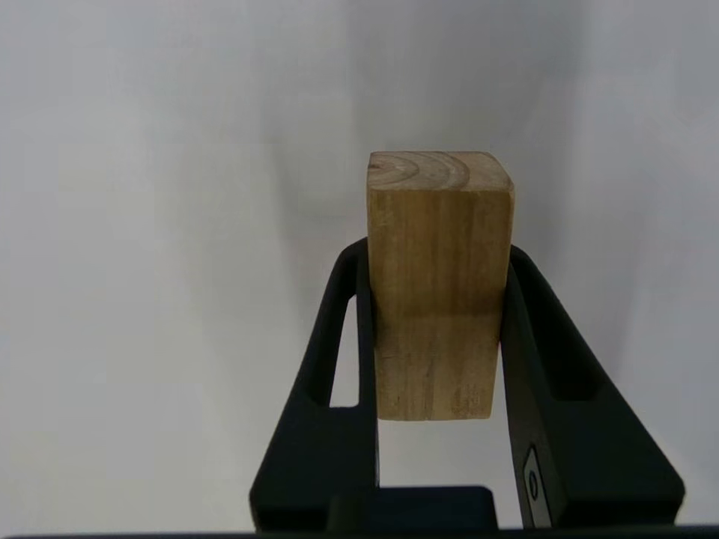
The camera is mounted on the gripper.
how much further back is pixel column 613, row 361 compared to pixel column 423, row 388
In centimetres, please. Answer: ~5.1 centimeters
Give an estimate of the distance between pixel column 613, row 361 and pixel column 423, row 388. In centimetres, please. Answer: ~9.2 centimeters
Which one is closer to the lens, pixel column 714, row 231 or pixel column 19, row 430, in this image? Answer: pixel column 714, row 231
depth of pixel column 23, row 233
In centimetres, please. Answer: ~15.7 centimeters
distance camera pixel column 337, row 168
In centimetres, please. Answer: ~14.3 centimeters
Work out how far pixel column 141, row 251 is from the camera's viewpoint. In centimetres, please. Answer: ~15.8 centimeters
